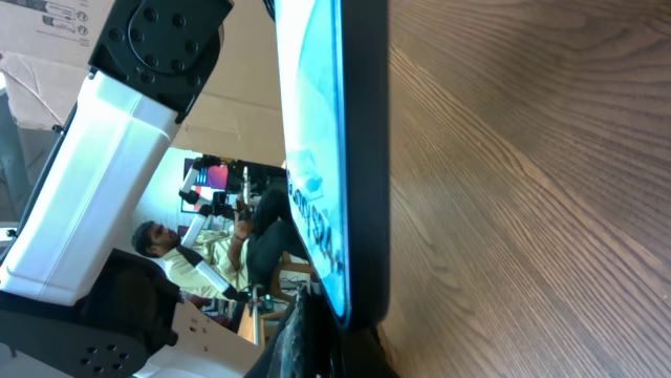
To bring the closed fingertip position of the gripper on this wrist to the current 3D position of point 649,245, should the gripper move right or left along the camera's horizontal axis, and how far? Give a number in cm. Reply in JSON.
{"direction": "right", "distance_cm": 21.4}

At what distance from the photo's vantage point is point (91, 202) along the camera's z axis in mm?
224

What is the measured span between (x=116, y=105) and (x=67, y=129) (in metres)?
0.043

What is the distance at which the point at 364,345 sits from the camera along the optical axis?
0.065 m

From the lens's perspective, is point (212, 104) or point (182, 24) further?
point (212, 104)

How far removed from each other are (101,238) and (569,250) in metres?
0.360

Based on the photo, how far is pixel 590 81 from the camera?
0.278 metres

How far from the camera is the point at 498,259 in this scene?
1.130 ft

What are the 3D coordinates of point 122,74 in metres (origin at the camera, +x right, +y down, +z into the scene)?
(-0.124, -0.067, 0.199)

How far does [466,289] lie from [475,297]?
0.65 inches

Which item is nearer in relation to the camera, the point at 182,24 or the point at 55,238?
the point at 182,24

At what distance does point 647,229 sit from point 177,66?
1.056 feet

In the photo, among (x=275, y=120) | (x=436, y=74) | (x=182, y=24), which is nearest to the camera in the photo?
(x=182, y=24)

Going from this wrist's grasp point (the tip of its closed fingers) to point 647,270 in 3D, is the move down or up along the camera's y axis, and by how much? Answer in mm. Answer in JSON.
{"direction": "down", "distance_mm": 21}

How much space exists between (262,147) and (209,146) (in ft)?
0.411

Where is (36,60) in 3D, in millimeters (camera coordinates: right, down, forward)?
(-559, -239, 635)

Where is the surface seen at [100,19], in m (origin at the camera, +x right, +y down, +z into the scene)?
(-0.431, -0.310, 0.623)

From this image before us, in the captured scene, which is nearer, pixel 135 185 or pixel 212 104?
pixel 135 185

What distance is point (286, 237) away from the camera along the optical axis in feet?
6.723

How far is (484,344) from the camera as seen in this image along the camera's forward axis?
1.136ft

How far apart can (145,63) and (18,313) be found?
19.7cm

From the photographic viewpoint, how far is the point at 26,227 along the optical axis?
0.225 m

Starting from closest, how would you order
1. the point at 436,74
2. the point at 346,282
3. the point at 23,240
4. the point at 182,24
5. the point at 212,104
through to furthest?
the point at 346,282 → the point at 182,24 → the point at 23,240 → the point at 436,74 → the point at 212,104

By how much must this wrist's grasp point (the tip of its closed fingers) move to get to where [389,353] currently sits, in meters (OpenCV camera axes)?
(0.086, 0.217, 0.419)

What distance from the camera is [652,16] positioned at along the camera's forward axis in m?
0.244

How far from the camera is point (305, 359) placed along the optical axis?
2.39 inches

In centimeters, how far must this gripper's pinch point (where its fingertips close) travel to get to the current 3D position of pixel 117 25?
19.1
